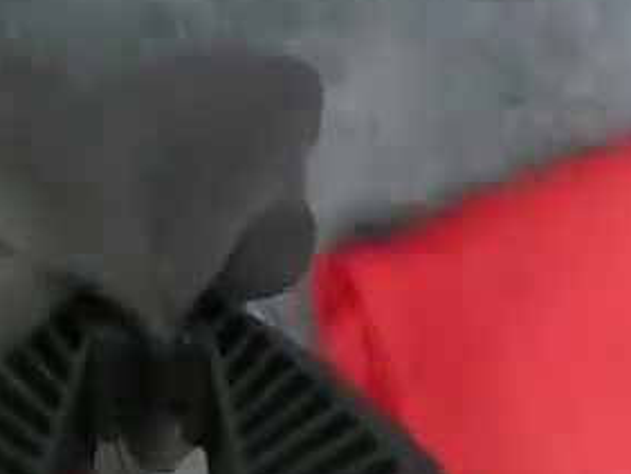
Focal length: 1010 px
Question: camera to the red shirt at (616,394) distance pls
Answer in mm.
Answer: 296

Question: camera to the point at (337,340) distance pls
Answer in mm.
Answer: 275

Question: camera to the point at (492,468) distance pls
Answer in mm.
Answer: 284

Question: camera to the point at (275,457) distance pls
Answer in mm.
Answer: 102

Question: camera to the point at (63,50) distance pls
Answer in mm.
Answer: 282

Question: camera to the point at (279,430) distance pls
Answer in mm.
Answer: 107

